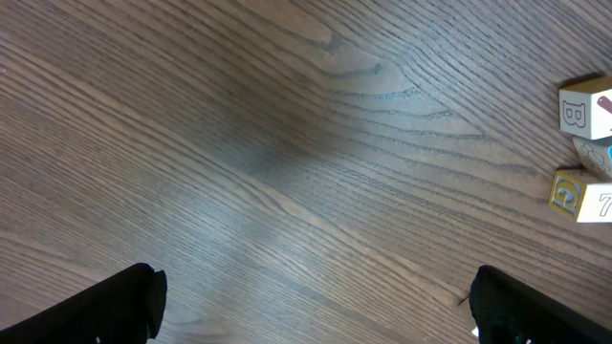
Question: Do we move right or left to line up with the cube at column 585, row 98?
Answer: The answer is right.

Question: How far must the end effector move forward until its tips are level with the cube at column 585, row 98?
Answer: 124 mm ahead.

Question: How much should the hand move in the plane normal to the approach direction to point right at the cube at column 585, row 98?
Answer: Go 175 mm right and 29 mm up.

